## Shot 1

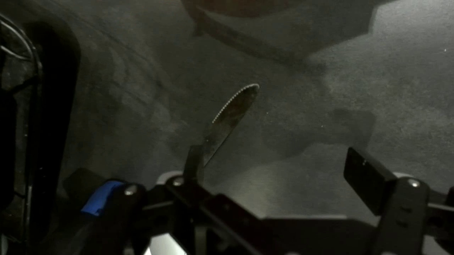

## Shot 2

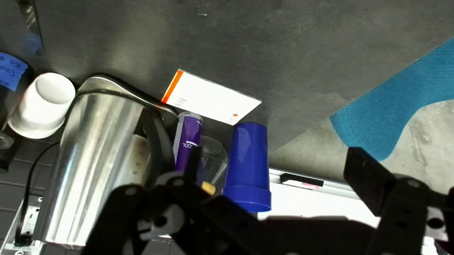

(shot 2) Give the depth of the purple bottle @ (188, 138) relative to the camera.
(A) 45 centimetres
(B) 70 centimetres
A
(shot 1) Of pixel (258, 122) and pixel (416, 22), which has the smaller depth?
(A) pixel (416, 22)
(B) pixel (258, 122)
A
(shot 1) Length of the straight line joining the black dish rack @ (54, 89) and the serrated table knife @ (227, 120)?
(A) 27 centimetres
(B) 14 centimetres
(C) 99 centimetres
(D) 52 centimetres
B
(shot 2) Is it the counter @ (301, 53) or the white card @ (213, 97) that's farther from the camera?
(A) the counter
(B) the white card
B
